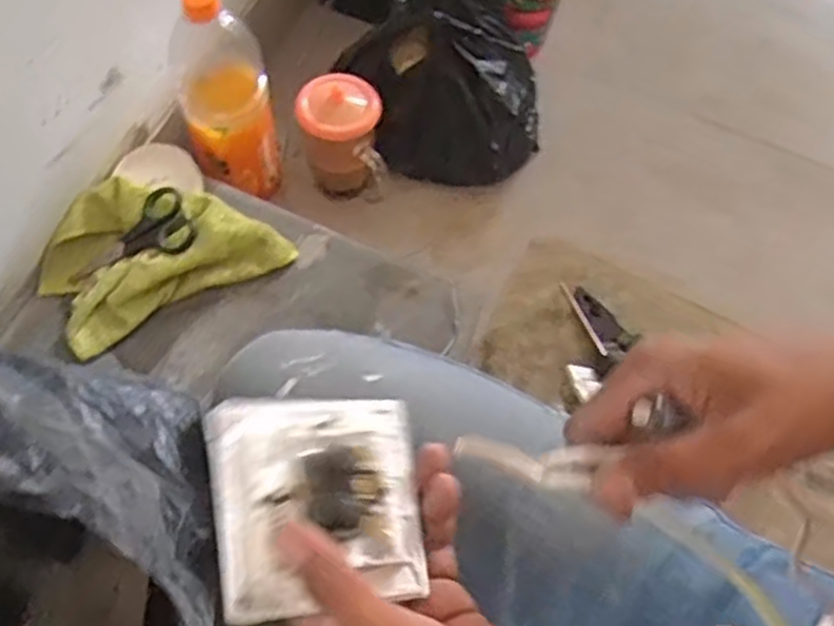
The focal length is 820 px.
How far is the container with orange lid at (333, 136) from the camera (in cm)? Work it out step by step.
Edge pixels: (338, 72), (338, 198)
Physical span ≈ 12.9 cm
Apparent span = 198 - 72 = 126 px
Distance from the camera = focal length * physical span / apparent span = 820 * 12.9 / 126 = 84.0 cm
